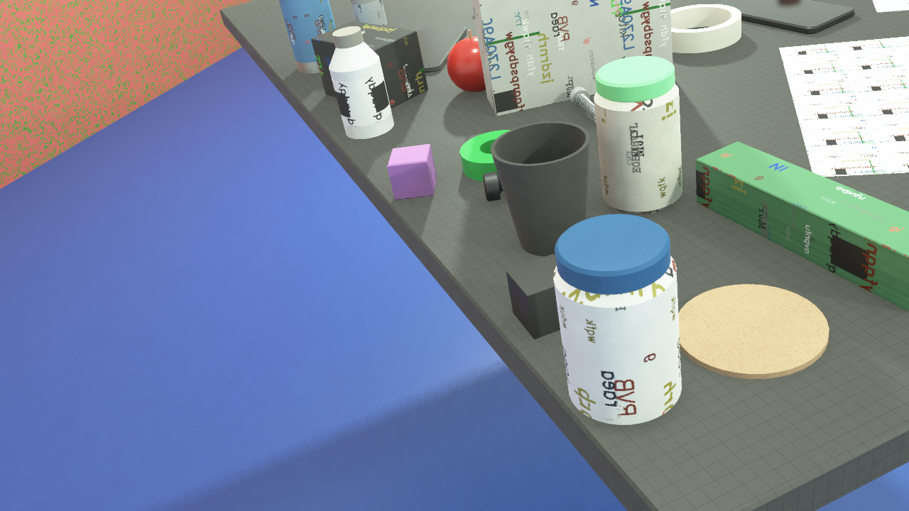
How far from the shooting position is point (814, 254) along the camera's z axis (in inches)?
23.75

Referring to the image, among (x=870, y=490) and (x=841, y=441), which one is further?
(x=870, y=490)

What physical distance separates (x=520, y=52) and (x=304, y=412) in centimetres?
94.7

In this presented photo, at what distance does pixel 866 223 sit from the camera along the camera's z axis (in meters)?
0.569

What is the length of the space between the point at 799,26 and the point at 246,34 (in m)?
0.817

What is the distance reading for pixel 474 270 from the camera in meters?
0.675

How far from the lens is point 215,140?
9.361ft

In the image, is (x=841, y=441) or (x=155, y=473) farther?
(x=155, y=473)

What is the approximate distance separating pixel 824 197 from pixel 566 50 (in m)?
0.367

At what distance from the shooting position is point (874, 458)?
47.0cm

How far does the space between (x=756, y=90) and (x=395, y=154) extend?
0.368m

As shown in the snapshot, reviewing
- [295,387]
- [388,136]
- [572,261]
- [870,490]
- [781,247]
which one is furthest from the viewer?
[295,387]

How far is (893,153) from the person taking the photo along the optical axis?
715mm

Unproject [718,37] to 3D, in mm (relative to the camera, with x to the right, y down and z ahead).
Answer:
(293, -243, 966)

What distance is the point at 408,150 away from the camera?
79.8cm

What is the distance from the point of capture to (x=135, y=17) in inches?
126.58

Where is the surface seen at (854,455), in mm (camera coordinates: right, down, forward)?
(213, 107, 462)
